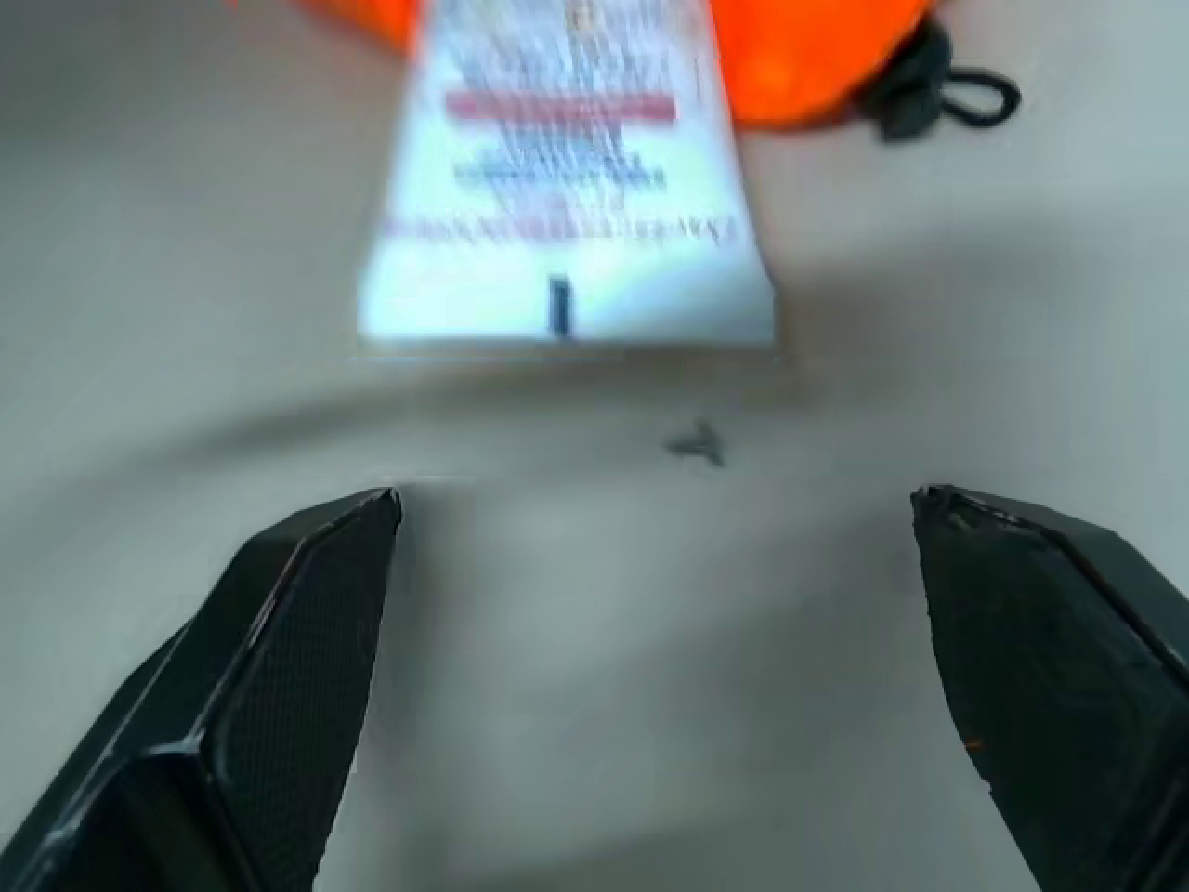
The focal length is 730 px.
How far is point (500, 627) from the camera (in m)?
0.101
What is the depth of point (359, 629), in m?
0.083
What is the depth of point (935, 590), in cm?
8.9
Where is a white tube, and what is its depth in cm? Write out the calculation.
Position in the image: (565, 186)
Edges: (393, 172), (740, 173)
Apparent span = sqrt((740 - 393)**2 + (173 - 172)**2) = 347 px
Actual span ~ 5.7 cm
Depth = focal length * actual span / apparent span = 730 * 5.7 / 347 = 12.0 cm
